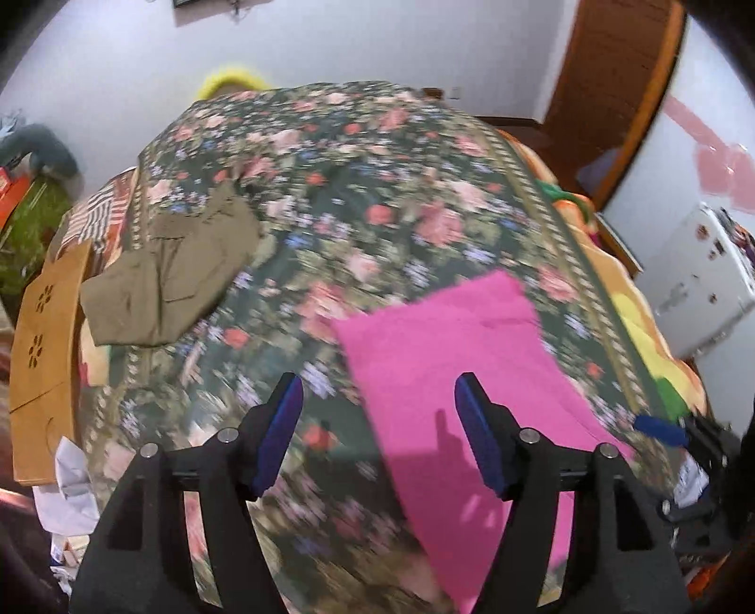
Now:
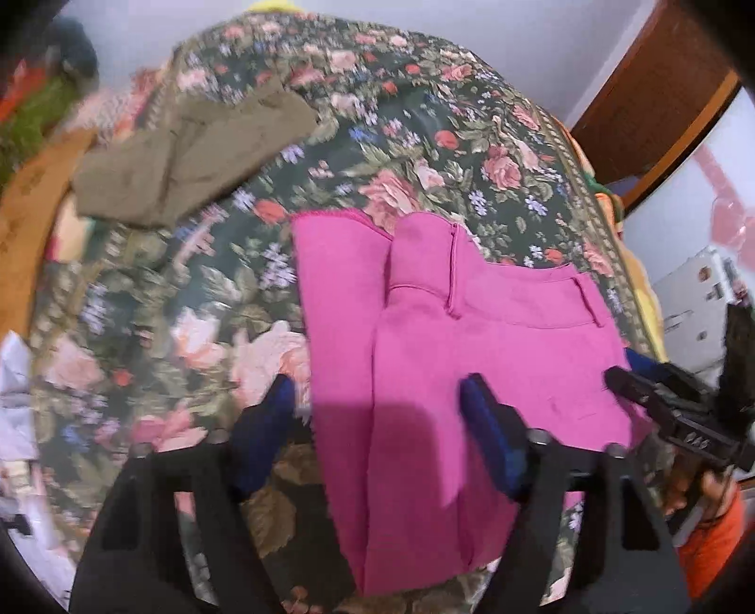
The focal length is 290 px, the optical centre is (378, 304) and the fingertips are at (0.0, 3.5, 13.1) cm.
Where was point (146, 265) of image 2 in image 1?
[161, 379]
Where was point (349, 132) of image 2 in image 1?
[286, 242]
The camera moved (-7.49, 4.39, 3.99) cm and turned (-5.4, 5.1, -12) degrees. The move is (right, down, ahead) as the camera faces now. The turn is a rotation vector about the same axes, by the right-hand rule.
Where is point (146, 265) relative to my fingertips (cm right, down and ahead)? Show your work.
Same point in image 1: (161, 379)
Lens distortion: too large to triangulate
Depth by eye ~ 20.8 cm
Right of the camera ~ -22.1 cm
Down from the camera ~ -3.7 cm
Offset = (right, down, depth) - fingertips = (-22.1, -3.7, 20.8) - (0.0, 3.5, 13.1) = (-22.1, -7.2, 7.7) cm
If I closed now, would that point be between the fingertips? no
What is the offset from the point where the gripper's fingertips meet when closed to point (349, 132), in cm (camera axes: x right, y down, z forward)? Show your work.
Same point in image 1: (286, 242)
Lens distortion: noticeable, but triangulation still works here
Corrected for the turn = (286, 242) rotated by (5.4, -5.1, 12) degrees = (273, 189)
Disparity in x = 273 - 349 = -76 px
Pixels from centre = 273 - 378 = -105 px
Depth = (focal length * move right - pixels from centre * move ahead) / disparity = (290 * (-7.49) - (-105) * 3.99) / (-76) = (-2172.1 - (-418.95)) / (-76) = -1753.15 / (-76) = 23.1 cm
Right of the camera ~ -2.6 cm
Down from the camera ~ -15.7 cm
Offset = (right, down, depth) - fingertips = (-2.6, -15.7, 23.1) - (0.0, 3.5, 13.1) = (-2.6, -19.2, 10.0) cm
If I closed now, would that point be between the fingertips? no
